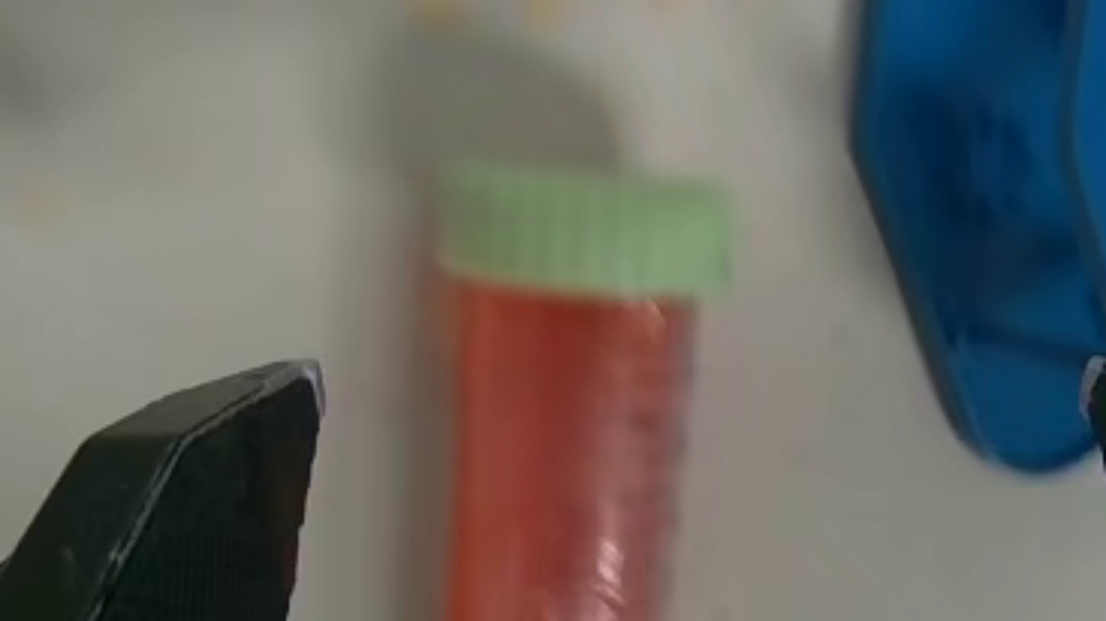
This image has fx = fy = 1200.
The green cap is how far from the camera? Give it in inches. A rough figure will do.
Answer:
About 5 inches
is the green cap thinner than 1 inch across
(yes/no)
Answer:
Yes
